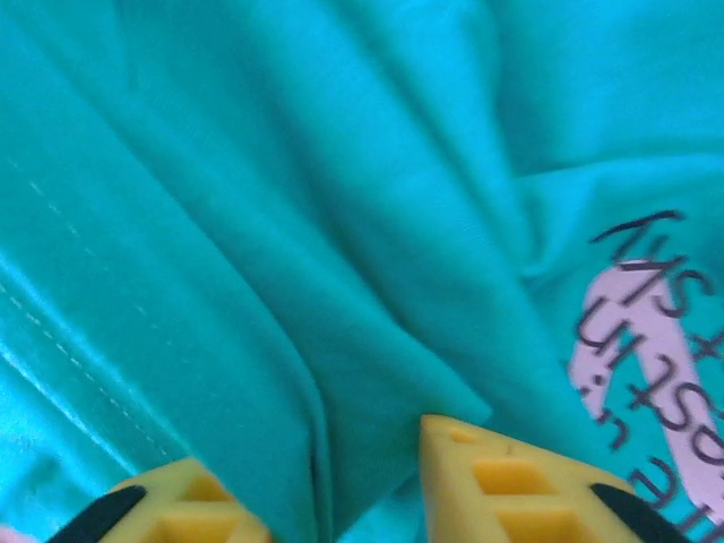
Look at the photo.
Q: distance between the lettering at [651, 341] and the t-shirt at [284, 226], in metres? The 3D distance between the lettering at [651, 341] and the t-shirt at [284, 226] comes to 0.103 meters.
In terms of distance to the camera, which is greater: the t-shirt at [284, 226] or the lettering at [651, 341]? From the camera's viewpoint, the farther of the t-shirt at [284, 226] and the lettering at [651, 341] is the lettering.
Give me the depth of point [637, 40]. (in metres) The distance between the camera and point [637, 40] comes out to 0.103 meters.
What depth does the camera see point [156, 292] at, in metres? Seen from the camera, point [156, 292] lies at a depth of 0.064 meters.
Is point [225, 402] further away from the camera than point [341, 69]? no
